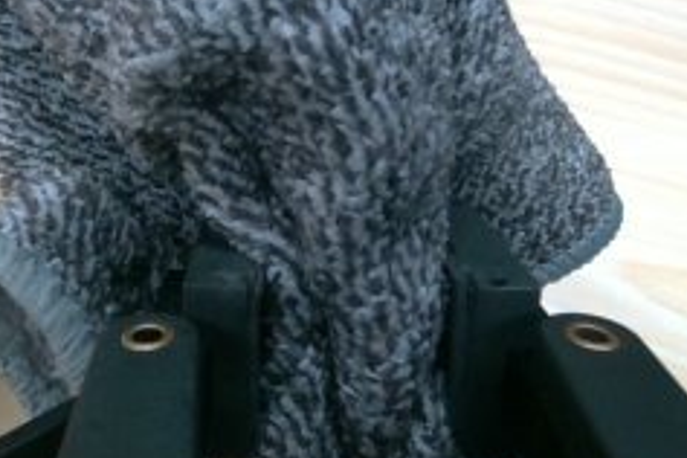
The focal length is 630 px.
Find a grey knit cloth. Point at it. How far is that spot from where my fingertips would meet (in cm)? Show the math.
Where the fingertips would meet: pixel (329, 242), depth ~ 11.2 cm
Grey knit cloth: pixel (247, 71), depth ~ 7.1 cm
Forward = object depth - fingertip depth = 7.1 - 11.2 = -4.1 cm
Right of the fingertips ~ -1.2 cm
Down from the fingertips ~ -2.2 cm
Total distance = sqrt(forward**2 + right**2 + down**2) = sqrt((-4.1)**2 + (-1.2)**2 + (-2.2)**2) = 4.8 cm
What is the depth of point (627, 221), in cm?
21.0
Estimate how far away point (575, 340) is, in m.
0.071
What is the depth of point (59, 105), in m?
0.095
